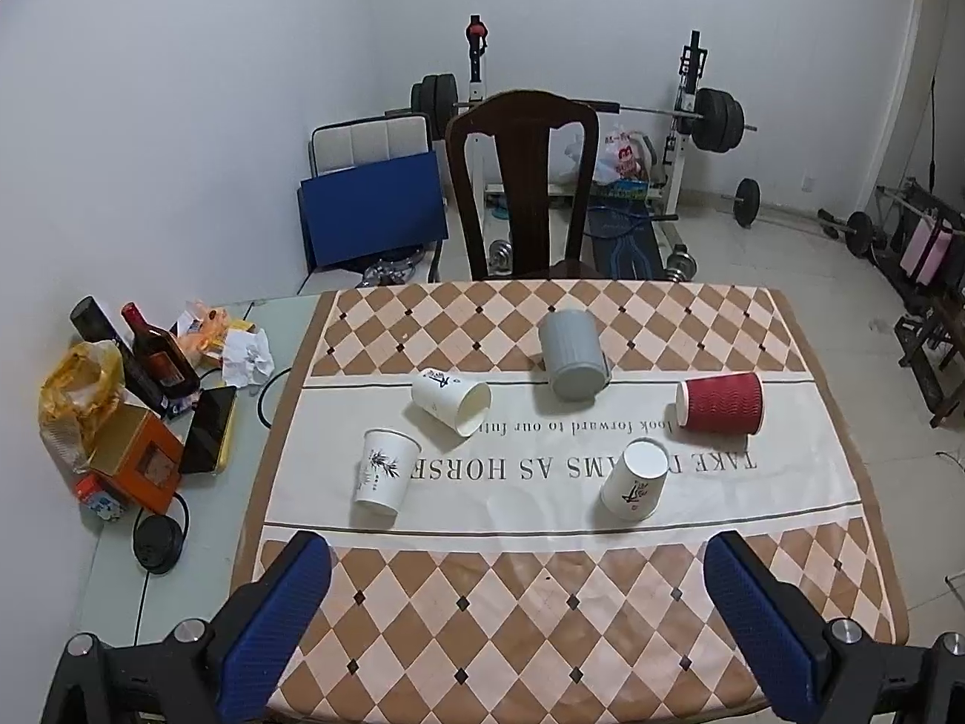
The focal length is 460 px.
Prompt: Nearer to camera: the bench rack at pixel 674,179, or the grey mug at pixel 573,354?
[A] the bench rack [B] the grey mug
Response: [B]

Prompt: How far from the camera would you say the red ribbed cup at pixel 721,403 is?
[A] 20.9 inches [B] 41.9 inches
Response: [A]

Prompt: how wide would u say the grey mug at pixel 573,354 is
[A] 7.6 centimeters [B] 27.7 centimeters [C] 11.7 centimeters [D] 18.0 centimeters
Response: [A]

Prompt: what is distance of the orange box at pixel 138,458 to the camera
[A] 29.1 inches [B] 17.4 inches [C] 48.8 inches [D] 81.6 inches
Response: [B]

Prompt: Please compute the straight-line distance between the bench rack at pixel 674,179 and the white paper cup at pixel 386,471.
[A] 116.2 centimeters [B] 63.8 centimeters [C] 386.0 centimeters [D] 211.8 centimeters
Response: [D]

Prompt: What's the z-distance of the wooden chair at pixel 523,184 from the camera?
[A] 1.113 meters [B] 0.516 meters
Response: [A]

